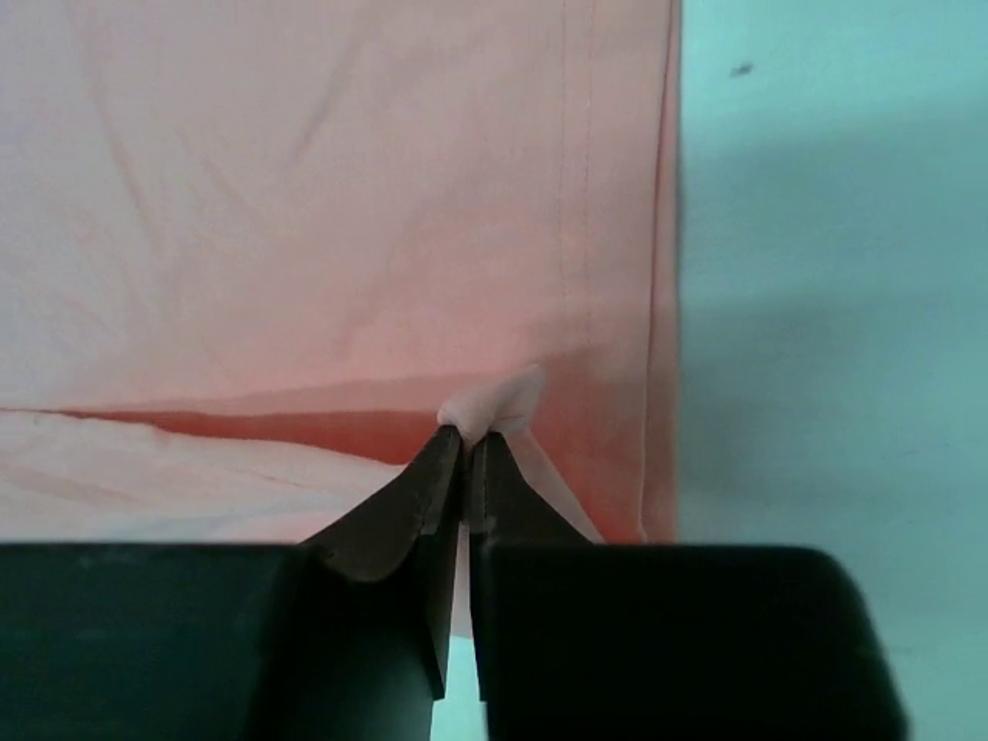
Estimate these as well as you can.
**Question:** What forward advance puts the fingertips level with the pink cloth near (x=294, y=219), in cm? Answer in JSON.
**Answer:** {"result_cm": 7.5}

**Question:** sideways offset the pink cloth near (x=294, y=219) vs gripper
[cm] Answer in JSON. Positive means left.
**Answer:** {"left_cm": 5.6}

